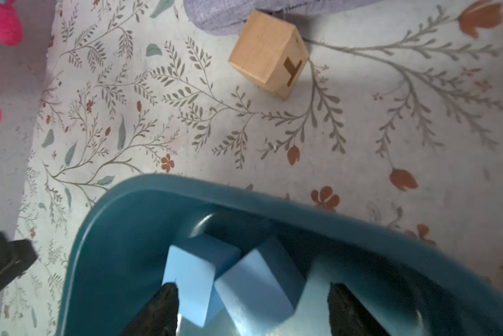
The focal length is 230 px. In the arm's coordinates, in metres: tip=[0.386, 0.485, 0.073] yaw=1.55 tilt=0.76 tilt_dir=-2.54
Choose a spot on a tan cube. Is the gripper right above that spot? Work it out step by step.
Tan cube: pixel (268, 56)
Going straight down, the gripper lands at: (270, 286)
Gap right in the image ~ 0.001 m
Gap up in the image ~ 0.107 m
Image right, in the arm's axes = (cos(yaw), sin(yaw)) = (cos(1.55), sin(1.55)) = (0.021, 1.000)
Image up, in the arm's axes = (-sin(yaw), cos(yaw)) = (-1.000, 0.021)
Move = gap right * image right + gap up * image up = 0.001 * (0.021, 1.000) + 0.107 * (-1.000, 0.021) = (-0.107, 0.003) m
Target = tip + move = (0.386, 0.485) + (-0.107, 0.003) = (0.279, 0.488) m
Distance to move = sqrt((-0.107)**2 + 0.003**2) = 0.107 m
Lined up (within 0.02 m)? 0.107 >= 0.02, so no
